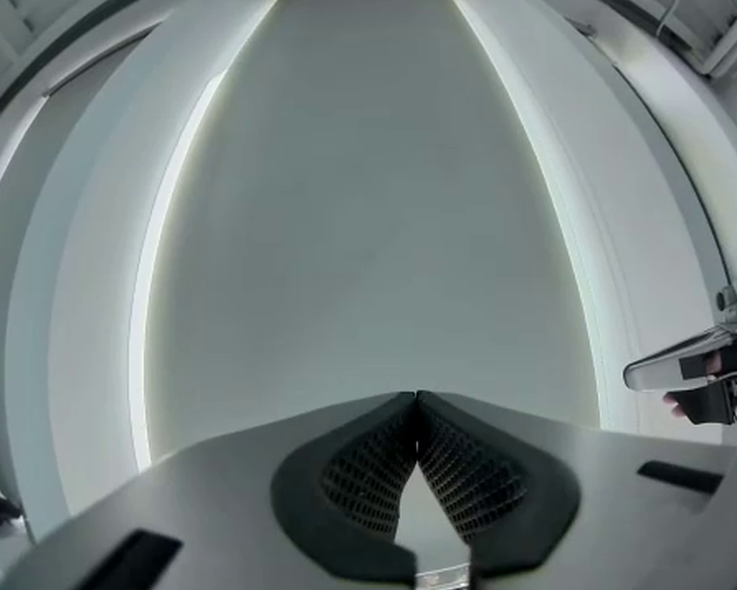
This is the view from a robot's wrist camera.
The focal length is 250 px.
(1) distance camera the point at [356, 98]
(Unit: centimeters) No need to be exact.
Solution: That's 47 centimeters.
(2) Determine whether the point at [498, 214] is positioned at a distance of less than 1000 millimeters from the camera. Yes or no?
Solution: yes
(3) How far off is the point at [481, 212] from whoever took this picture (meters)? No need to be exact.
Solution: Roughly 0.40 meters.
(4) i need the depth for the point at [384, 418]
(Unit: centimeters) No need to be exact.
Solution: Estimated at 9 centimeters.
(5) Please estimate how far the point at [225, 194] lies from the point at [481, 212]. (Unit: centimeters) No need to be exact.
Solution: approx 48 centimeters
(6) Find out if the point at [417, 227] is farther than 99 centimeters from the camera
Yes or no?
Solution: no
